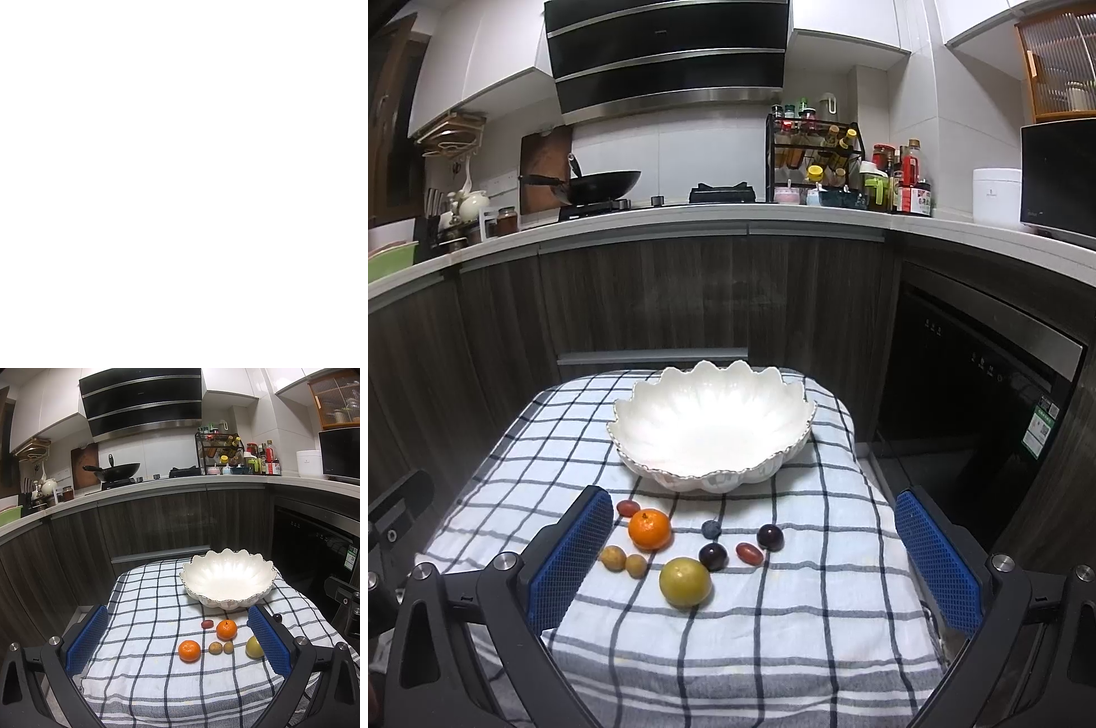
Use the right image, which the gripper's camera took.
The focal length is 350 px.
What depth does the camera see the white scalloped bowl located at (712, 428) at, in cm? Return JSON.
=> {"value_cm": 53.0}
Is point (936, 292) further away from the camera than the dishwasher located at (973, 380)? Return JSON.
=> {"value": true}
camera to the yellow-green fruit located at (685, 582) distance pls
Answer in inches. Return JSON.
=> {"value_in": 9.8}
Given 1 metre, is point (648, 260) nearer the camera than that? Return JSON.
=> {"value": true}
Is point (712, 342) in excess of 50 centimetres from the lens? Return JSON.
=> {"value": true}
